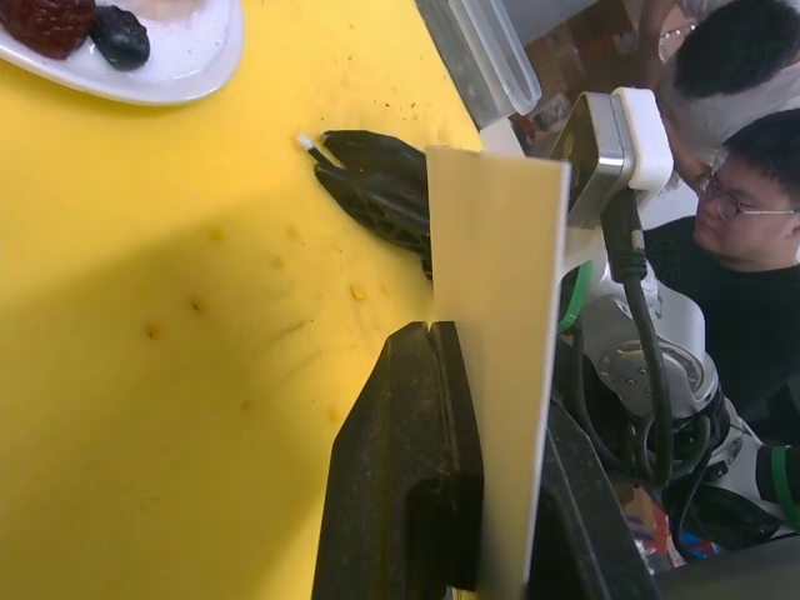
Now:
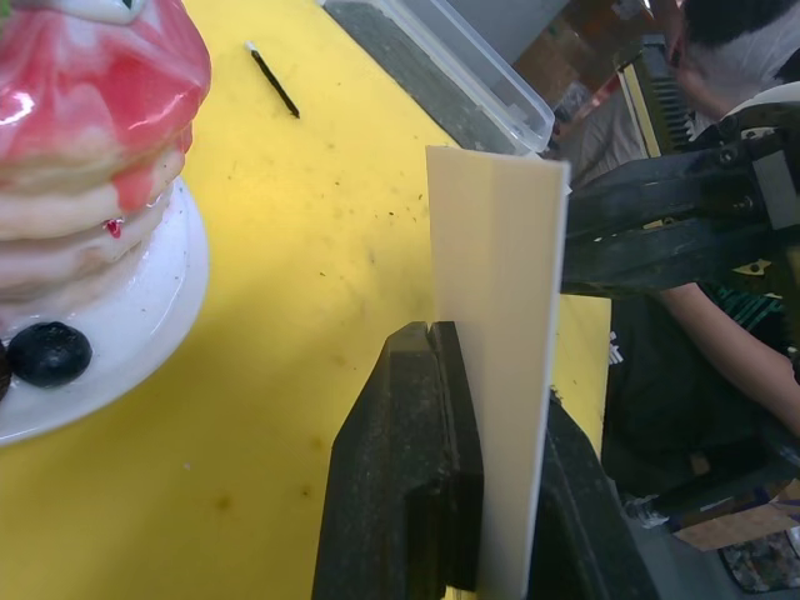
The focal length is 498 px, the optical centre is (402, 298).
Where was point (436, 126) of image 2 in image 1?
[439, 59]
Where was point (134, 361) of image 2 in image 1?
[174, 86]
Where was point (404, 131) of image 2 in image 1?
[412, 49]
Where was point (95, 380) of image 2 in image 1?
[143, 81]
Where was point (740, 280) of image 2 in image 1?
moved
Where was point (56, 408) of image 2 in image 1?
[113, 81]
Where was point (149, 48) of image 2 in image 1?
out of view
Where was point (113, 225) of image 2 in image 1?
out of view
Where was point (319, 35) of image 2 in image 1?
out of view
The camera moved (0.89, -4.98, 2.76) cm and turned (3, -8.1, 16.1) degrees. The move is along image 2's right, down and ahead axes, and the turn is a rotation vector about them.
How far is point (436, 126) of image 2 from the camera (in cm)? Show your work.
In image 1: (439, 59)
Lens distortion: small
Without the rotation = (439, 59) rotated by (-3, 8.1, -16.1) degrees = (444, 77)
Parallax in y = 77 - 126 = -49 px
Pixels from centre = 77 - 298 = -221 px
Depth = (focal length · move down - pixels from centre · move ahead) / parallax = (498 · (-4.98) - (-221) · 2.76) / (-49) = (-2480.04 - (-609.96)) / (-49) = -1870.08 / (-49) = 38.2 cm
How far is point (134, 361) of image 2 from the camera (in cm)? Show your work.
In image 1: (174, 86)
Lens distortion: small
Without the rotation = (174, 86) rotated by (-3, 8.1, -16.1) degrees = (215, 183)
Parallax in y = 183 - 361 = -178 px
Pixels from centre = 183 - 298 = -115 px
Depth = (focal length · move down - pixels from centre · move ahead) / parallax = (498 · (-4.98) - (-115) · 2.76) / (-178) = (-2480.04 - (-317.4)) / (-178) = -2162.64 / (-178) = 12.1 cm
